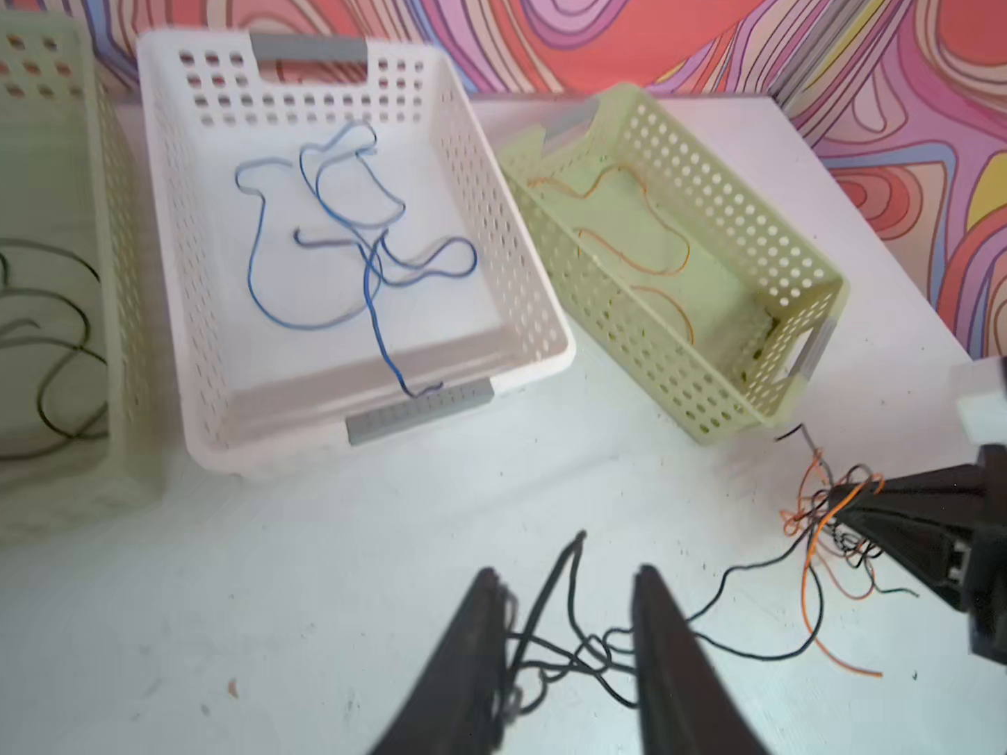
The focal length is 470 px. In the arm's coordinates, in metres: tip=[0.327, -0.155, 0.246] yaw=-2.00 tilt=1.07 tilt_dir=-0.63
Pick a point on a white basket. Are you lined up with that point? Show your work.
White basket: at (272, 385)
Going straight down, the gripper lands at: (429, 637)
Gap right in the image ≈ -0.121 m
Gap up in the image ≈ 0.133 m
Image right, in the arm's axes = (cos(yaw), sin(yaw)) = (cos(-2.00), sin(-2.00)) = (-0.416, -0.909)
Image up, in the arm's axes = (-sin(yaw), cos(yaw)) = (0.909, -0.416)
Move = gap right * image right + gap up * image up = -0.121 * (-0.416, -0.909) + 0.133 * (0.909, -0.416) = (0.171, 0.055) m
Target = tip + move = (0.327, -0.155) + (0.171, 0.055) = (0.498, -0.100) m
Distance to move = sqrt(0.171^2 + 0.055^2) = 0.180 m
Lined up (within 0.02 m)? 0.180 >= 0.02, so no
